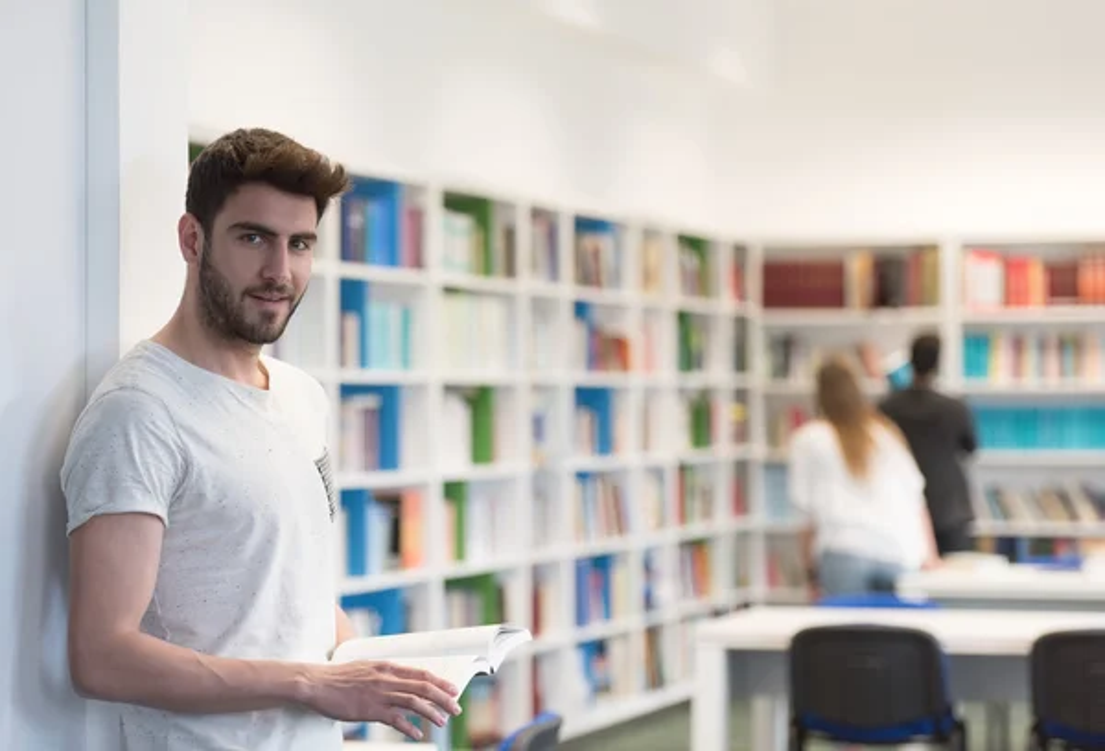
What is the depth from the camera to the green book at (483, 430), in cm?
745.3
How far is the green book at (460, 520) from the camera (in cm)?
722.7
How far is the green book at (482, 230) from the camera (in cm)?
748.4
